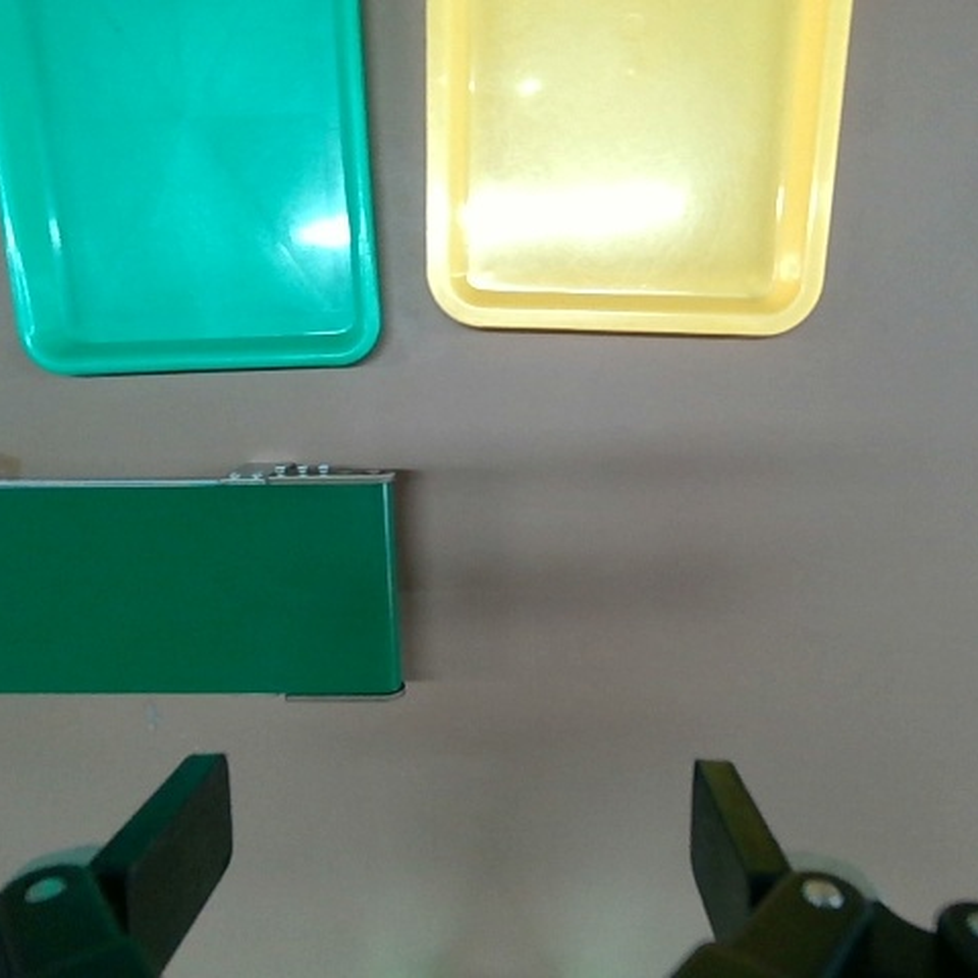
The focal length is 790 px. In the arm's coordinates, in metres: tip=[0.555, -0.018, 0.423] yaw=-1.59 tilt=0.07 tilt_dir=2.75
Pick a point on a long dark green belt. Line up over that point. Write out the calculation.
Long dark green belt: at (131, 583)
Going straight down, the gripper lands at: (514, 468)
Error right in the image ≈ -0.258 m
Error up in the image ≈ -0.065 m
Image right, in the arm's axes = (cos(yaw), sin(yaw)) = (cos(-1.59), sin(-1.59)) = (-0.019, -1.000)
Image up, in the arm's axes = (-sin(yaw), cos(yaw)) = (1.000, -0.019)
Move = error right × image right + error up × image up = -0.258 × (-0.019, -1.000) + (-0.065) × (1.000, -0.019) = (-0.060, 0.259) m
Goal = tip + move = (0.555, -0.018) + (-0.060, 0.259) = (0.495, 0.241) m
Length of the move = √((-0.060)² + 0.259²) = 0.266 m
Lined up before moving (within 0.02 m)? 0.266 ≥ 0.02, so no
